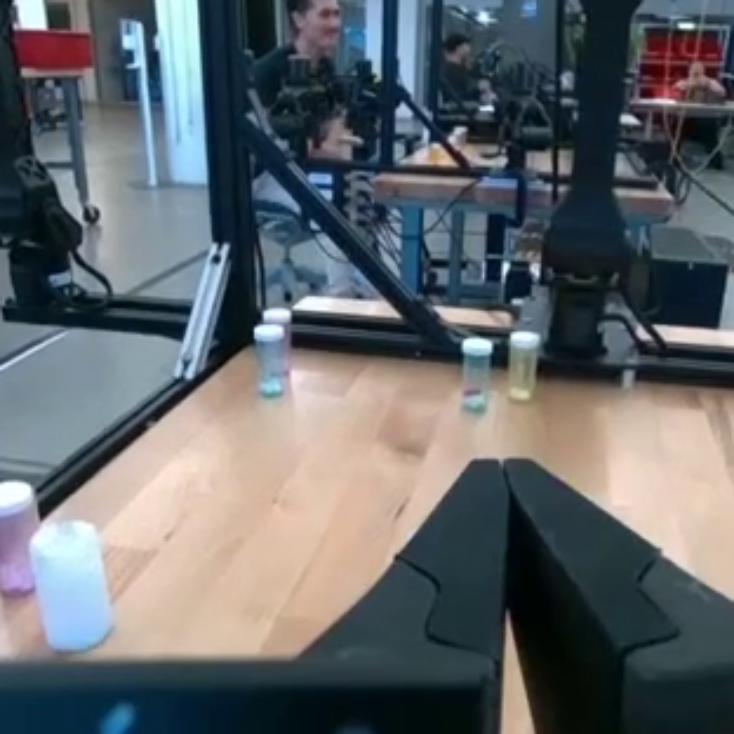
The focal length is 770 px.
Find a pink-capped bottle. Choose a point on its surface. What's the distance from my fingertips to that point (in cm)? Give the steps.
Where the fingertips would meet: at (514, 498), depth ≈ 10.9 cm
Pink-capped bottle: at (8, 530), depth ≈ 41.7 cm
Ahead = object depth − fingertip depth = 41.7 − 10.9 = 30.8 cm
Right of the fingertips ≈ -24.6 cm
Down from the fingertips ≈ 7.1 cm
Total distance = √(ahead² + right² + down²) = √(30.8² + (-24.6)² + 7.1²) = 40.1 cm
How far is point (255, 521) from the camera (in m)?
0.515
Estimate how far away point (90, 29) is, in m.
4.670
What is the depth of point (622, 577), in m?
0.072
